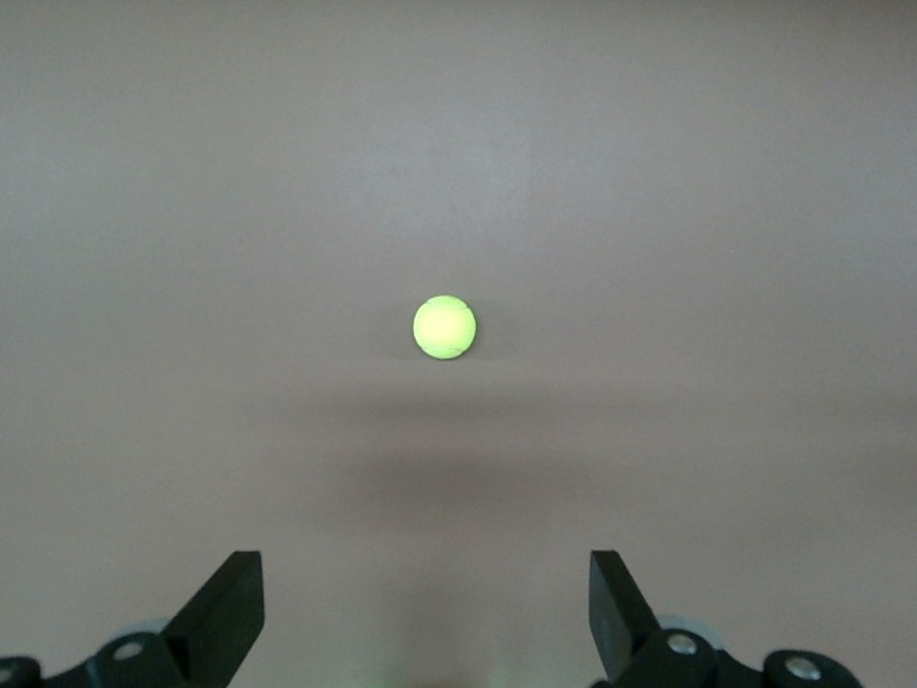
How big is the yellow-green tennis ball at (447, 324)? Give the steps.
Actual span ≈ 6.6 cm
Opposite edges: (418, 344), (471, 309)
Apparent span = sqrt((471 - 418)^2 + (344 - 309)^2) = 64 px
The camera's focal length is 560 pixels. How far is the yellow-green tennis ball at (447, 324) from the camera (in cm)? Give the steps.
Distance from the camera = focal length * actual span / apparent span = 560 * 6.6 / 64 = 57.8 cm
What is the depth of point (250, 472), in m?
0.654
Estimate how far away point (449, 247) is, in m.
0.605
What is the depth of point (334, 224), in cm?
60.5
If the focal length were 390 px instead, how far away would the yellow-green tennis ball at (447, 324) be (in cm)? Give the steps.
Distance from the camera = focal length * actual span / apparent span = 390 * 6.6 / 64 = 40.2 cm
